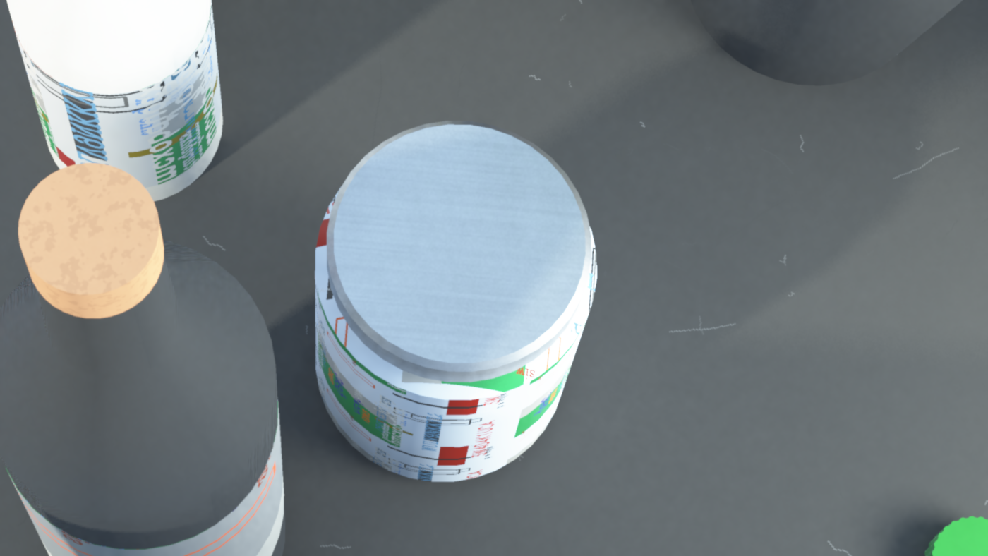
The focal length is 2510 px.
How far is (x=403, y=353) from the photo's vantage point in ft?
2.349

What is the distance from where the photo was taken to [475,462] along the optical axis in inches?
31.87

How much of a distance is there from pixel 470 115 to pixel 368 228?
0.522 feet

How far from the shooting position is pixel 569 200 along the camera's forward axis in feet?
2.405

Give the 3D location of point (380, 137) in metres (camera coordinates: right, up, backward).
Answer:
(-0.040, 0.049, -0.872)

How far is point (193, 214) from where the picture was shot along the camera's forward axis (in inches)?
33.82

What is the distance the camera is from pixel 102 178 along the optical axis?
543mm

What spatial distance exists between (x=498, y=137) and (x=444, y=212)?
0.094 ft

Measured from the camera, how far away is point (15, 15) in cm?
75.1

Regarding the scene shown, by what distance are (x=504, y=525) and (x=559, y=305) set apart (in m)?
0.133

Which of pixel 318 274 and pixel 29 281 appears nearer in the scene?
pixel 29 281

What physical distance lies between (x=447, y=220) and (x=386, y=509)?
0.461 feet

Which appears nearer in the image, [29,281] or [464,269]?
[29,281]

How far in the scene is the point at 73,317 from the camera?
1.821 ft

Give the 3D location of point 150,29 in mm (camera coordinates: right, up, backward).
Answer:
(-102, 73, -744)

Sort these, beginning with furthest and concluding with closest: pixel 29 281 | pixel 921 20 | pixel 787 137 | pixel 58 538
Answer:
pixel 787 137 > pixel 921 20 > pixel 58 538 > pixel 29 281

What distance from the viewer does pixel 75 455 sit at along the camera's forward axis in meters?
0.619
